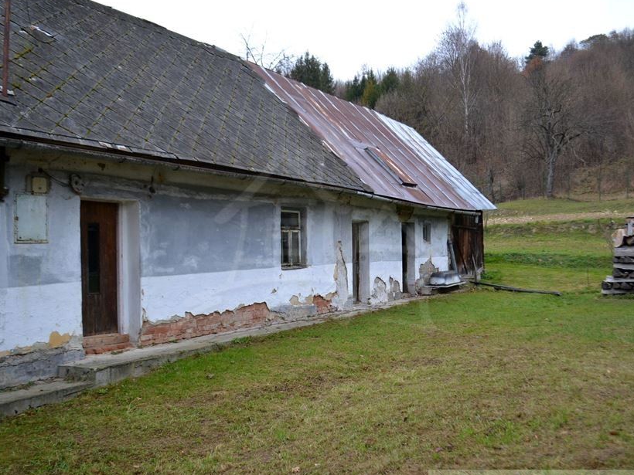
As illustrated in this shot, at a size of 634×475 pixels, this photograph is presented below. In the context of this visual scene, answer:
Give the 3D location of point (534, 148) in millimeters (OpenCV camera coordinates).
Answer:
(16742, -6834, 42691)

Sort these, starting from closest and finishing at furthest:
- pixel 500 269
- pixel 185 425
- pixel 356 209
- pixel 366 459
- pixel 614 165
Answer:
pixel 366 459 → pixel 185 425 → pixel 356 209 → pixel 500 269 → pixel 614 165

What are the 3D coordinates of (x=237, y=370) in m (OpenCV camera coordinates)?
(-1.03, 1.72, 7.15)

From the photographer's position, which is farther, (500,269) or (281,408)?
(500,269)

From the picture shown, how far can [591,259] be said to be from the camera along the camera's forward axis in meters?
22.3

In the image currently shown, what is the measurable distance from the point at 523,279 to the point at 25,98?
675 inches

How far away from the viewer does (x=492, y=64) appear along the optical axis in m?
47.2

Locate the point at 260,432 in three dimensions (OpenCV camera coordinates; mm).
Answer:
(-506, 1766, 4982)

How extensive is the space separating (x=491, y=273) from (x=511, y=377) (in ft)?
52.4

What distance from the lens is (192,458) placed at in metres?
4.47

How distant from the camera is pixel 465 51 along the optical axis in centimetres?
4242

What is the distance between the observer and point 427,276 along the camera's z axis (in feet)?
56.0

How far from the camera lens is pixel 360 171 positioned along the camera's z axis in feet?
42.6

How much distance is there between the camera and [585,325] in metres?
10.2

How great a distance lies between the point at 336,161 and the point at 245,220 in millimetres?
3375

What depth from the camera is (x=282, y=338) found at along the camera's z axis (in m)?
9.18

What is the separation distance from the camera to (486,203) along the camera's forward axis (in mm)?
19933

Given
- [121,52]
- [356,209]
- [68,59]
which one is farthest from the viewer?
[356,209]

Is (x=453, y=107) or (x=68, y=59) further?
(x=453, y=107)

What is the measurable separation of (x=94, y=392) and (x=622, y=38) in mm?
66542

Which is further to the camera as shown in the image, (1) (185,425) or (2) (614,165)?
(2) (614,165)

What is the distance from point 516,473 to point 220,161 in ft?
20.8

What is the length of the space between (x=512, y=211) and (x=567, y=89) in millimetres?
12444
